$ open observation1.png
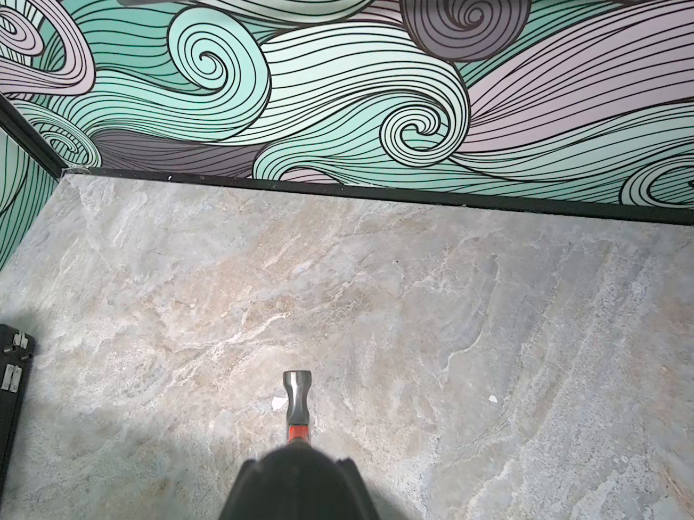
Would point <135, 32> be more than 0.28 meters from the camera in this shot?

Yes

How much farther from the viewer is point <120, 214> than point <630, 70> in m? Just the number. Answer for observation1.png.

0.167

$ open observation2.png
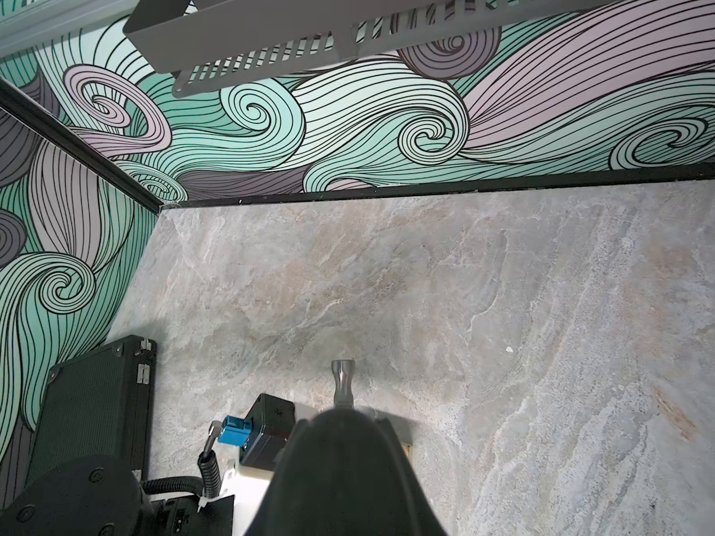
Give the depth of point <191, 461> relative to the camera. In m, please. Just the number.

0.481

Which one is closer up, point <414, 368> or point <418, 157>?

point <414, 368>

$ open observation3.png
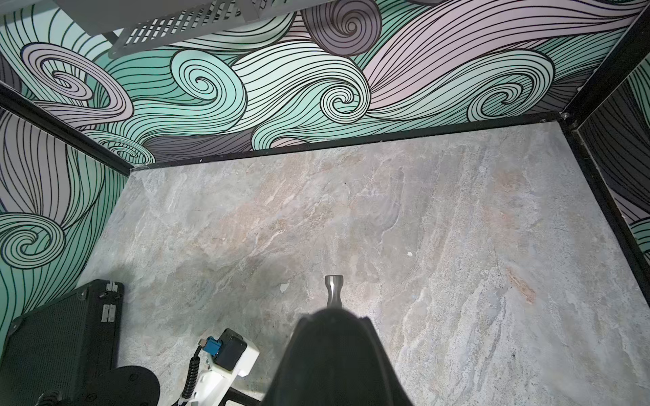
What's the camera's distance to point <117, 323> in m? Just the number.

0.481

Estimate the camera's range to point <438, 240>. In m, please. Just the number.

0.422

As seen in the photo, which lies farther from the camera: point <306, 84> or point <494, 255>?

point <306, 84>

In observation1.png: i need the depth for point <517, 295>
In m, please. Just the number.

0.496

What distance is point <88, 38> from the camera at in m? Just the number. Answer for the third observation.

0.422

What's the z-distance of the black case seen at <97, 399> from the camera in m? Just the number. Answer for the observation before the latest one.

0.503

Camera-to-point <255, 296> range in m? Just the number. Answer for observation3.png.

0.449

